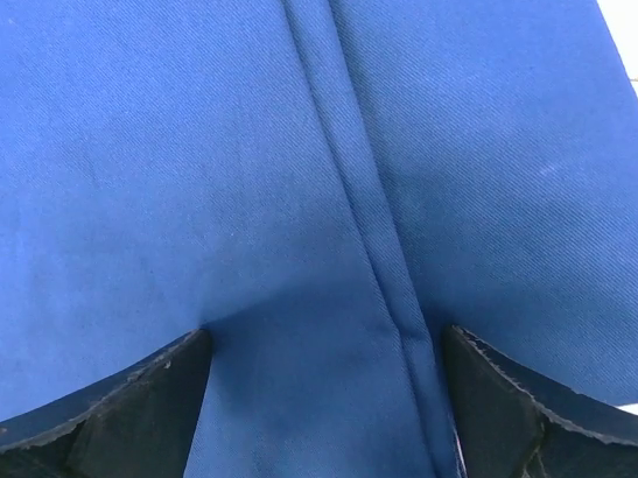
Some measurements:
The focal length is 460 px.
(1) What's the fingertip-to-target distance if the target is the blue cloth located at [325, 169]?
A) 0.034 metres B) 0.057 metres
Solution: B
